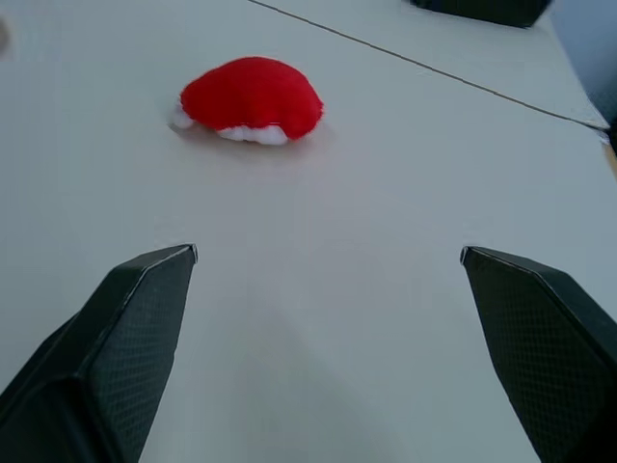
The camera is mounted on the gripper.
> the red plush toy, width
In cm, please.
Roughly 4.9 cm
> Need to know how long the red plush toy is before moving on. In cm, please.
Roughly 8.1 cm
